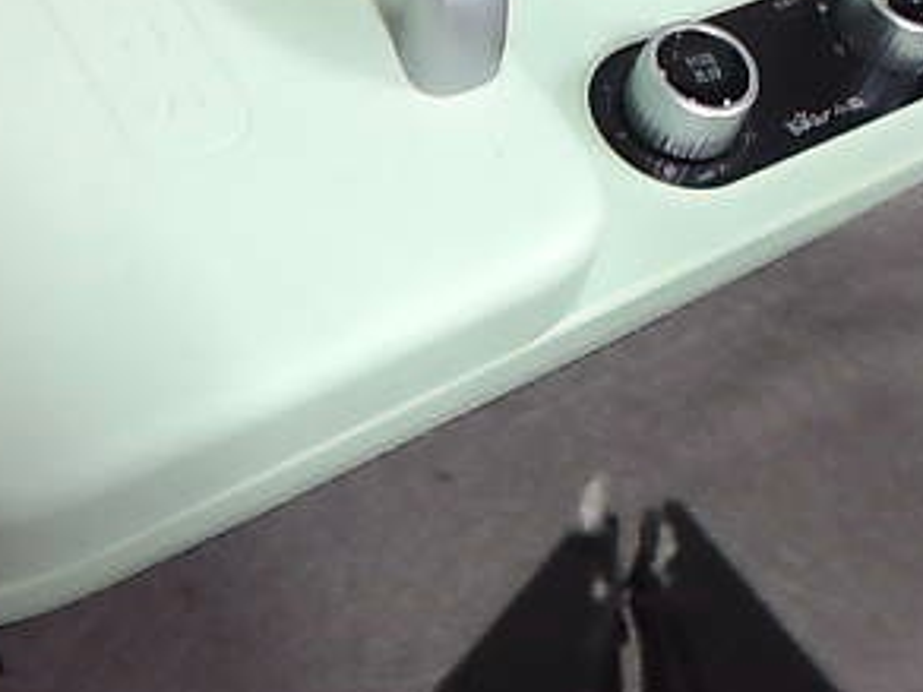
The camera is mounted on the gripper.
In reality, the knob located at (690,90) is 3cm wide.
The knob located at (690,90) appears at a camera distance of 38cm.
